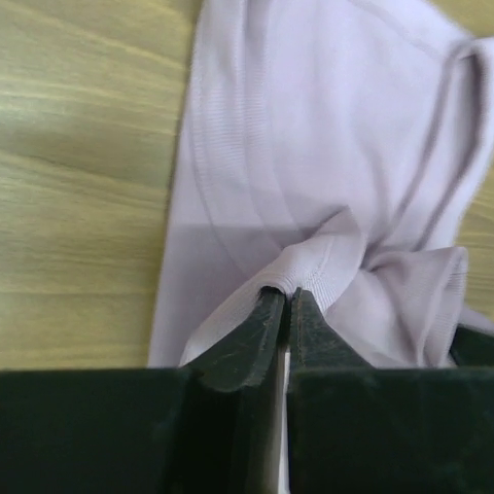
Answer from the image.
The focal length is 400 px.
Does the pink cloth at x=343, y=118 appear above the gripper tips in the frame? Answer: Yes.
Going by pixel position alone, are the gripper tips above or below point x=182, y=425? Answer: The gripper tips appear above point x=182, y=425 in the shot.
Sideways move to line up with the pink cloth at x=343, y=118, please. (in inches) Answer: Measured left/right from the fingertips, the pink cloth at x=343, y=118 sits 1.1 in to the right.
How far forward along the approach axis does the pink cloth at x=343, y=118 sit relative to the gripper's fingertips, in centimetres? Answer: The pink cloth at x=343, y=118 lies ahead of the gripper tips, along the gripper axis, by 12.3 cm.
